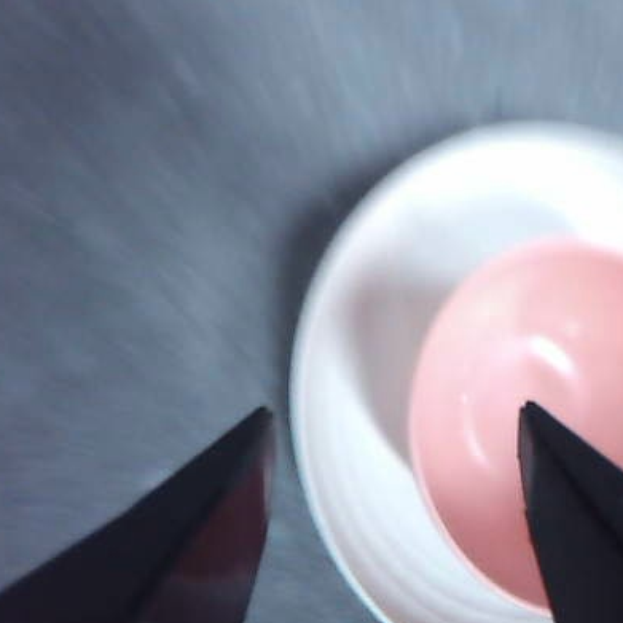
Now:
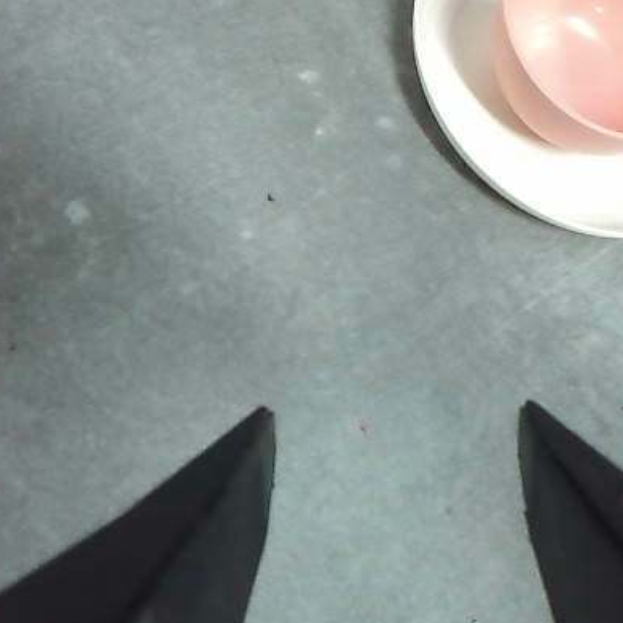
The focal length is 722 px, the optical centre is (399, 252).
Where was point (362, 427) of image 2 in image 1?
out of view
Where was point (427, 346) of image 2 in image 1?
out of view
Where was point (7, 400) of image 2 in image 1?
out of view
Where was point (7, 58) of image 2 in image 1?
out of view
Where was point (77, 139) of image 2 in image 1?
out of view
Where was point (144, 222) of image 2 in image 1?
out of view
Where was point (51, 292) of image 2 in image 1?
out of view
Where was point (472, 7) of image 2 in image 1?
[387, 298]
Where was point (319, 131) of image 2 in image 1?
hidden
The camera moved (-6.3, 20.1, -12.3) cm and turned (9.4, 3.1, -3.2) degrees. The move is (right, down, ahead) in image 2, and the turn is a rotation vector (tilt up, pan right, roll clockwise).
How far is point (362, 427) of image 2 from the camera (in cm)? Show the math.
Same point in image 1: out of view, so can't triangulate
Estimated depth ≈ 30.6 cm
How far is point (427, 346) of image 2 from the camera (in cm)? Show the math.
Same point in image 1: out of view, so can't triangulate
Estimated depth ≈ 32.7 cm
